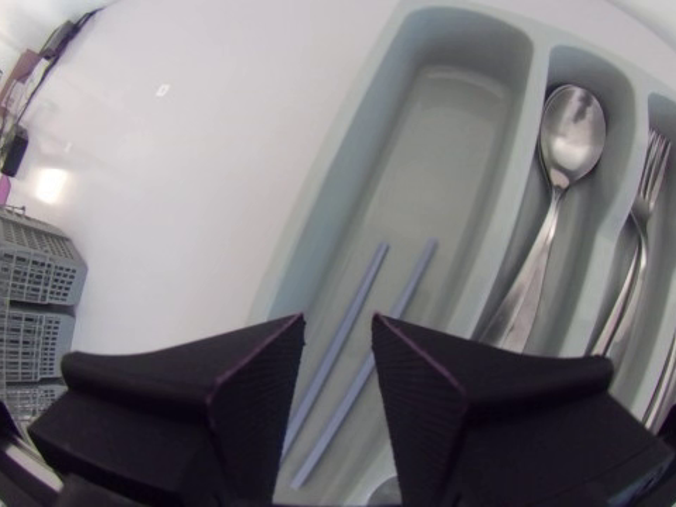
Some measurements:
**Work out how far the spot at x=452, y=120 is from the camera's viewpoint. Use a full sentence.**
The z-distance from the camera to the spot at x=452, y=120 is 181 mm.

**Need depth of the spot at x=344, y=73 from the camera. Use a full sentence.**
The camera is separated from the spot at x=344, y=73 by 213 mm.

**How much more depth does the spot at x=420, y=248 have than the spot at x=375, y=69? Answer in a sentence.**
The distance from the camera to the spot at x=420, y=248 minus the distance to the spot at x=375, y=69 comes out to 32 mm.

**please estimate depth for the spoon near x=571, y=127
Use a full sentence.**
From where the picture was taken, the spoon near x=571, y=127 is about 138 mm away.

**Measure the spot at x=420, y=248 to the spoon near x=571, y=127, straight line. Use a full sentence.**
The distance from the spot at x=420, y=248 to the spoon near x=571, y=127 is 118 mm.

**Which is closest to the camera between the spot at x=580, y=241 and the spot at x=299, y=423? Use a full sentence.**
Looking at the spot at x=580, y=241 and the spot at x=299, y=423, what sits nearer the lens is the spot at x=580, y=241.

**Where along the depth axis is the drawer organizer near x=452, y=141, counting from the camera? Use a full sentence.**
From where the picture was taken, the drawer organizer near x=452, y=141 is about 178 mm away.

**Range to the spot at x=327, y=496? Use a full sentence.**
The distance between the lens and the spot at x=327, y=496 is 161 mm.

